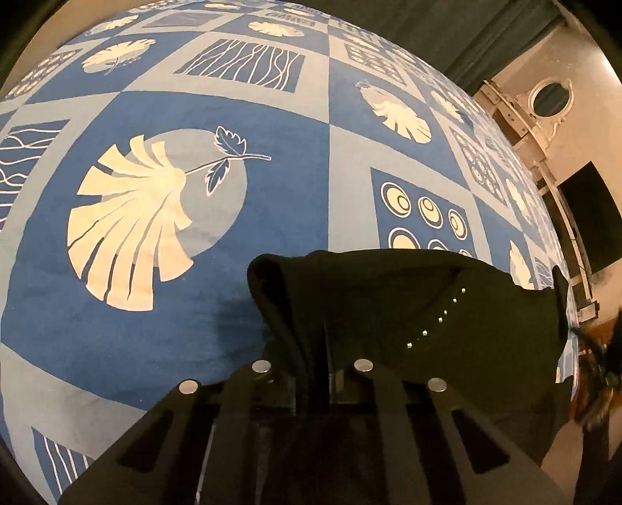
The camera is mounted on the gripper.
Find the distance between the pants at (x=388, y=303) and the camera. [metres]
0.139 metres.
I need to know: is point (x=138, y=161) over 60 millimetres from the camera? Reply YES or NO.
YES.
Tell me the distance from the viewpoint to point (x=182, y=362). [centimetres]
Roughly 10.4 centimetres.
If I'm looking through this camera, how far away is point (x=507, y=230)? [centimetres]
Close to 31.5 centimetres.
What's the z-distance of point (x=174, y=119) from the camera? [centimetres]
Its depth is about 15.7 centimetres.
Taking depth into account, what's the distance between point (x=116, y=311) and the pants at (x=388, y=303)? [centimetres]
16.1 centimetres or so.
